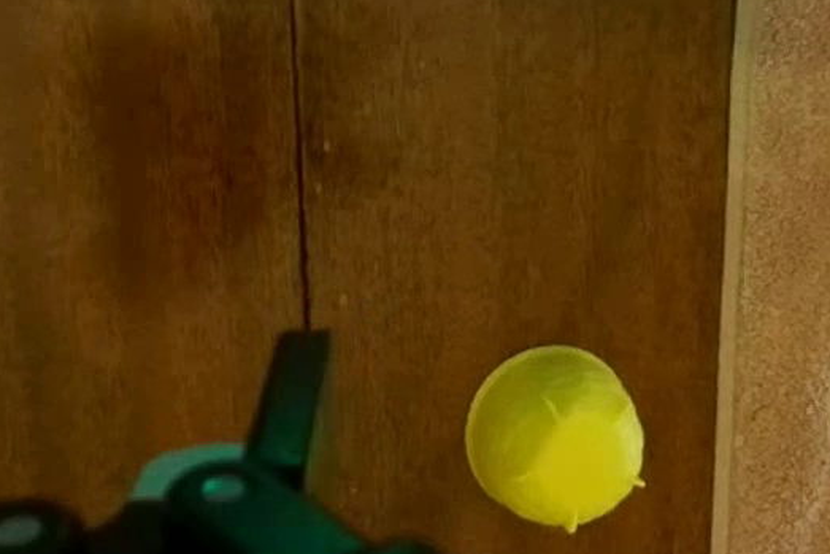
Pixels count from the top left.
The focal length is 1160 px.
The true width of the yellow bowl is 6.0 cm.
